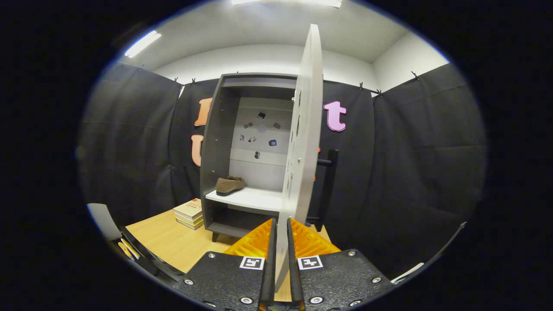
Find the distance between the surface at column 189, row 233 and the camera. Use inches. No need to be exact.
It's roughly 22in from the lens.
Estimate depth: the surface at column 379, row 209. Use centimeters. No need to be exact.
81cm.
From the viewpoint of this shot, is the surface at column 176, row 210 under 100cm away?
yes
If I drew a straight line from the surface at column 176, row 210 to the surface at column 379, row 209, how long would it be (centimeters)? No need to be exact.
~136cm
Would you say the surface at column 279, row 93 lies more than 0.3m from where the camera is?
yes
